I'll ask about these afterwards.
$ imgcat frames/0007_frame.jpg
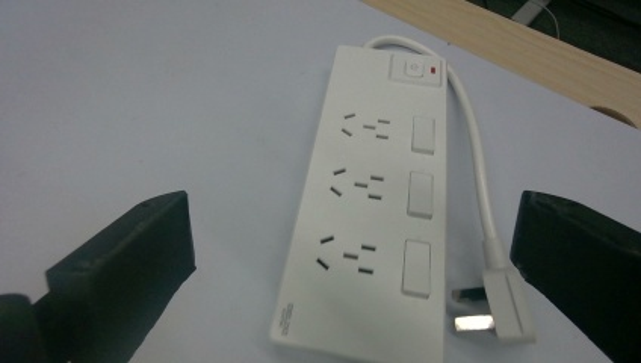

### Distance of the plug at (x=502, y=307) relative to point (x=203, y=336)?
approx. 15.7 centimeters

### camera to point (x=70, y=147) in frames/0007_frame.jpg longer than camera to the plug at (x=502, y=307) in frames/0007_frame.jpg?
yes

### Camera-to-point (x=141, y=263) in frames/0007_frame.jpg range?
approx. 6.8 centimeters

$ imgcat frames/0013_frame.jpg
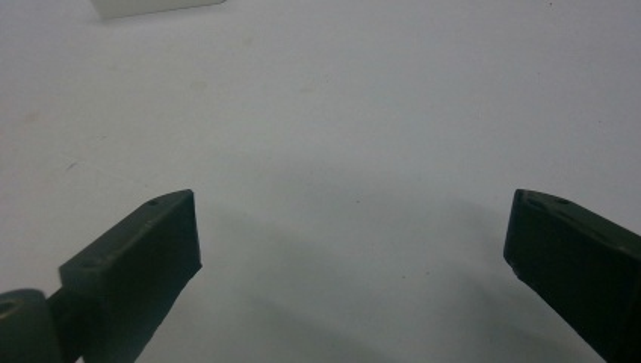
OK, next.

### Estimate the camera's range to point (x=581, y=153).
approx. 13.1 centimeters

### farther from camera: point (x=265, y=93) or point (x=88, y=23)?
point (x=88, y=23)

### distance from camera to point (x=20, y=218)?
approx. 13.7 centimeters

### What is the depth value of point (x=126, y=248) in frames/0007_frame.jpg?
approx. 6.4 centimeters

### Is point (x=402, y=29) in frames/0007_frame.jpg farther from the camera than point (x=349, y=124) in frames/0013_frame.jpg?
yes

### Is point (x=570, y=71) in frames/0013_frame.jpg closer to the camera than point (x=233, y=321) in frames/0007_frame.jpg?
yes

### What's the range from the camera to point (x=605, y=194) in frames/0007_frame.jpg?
approx. 22.0 centimeters

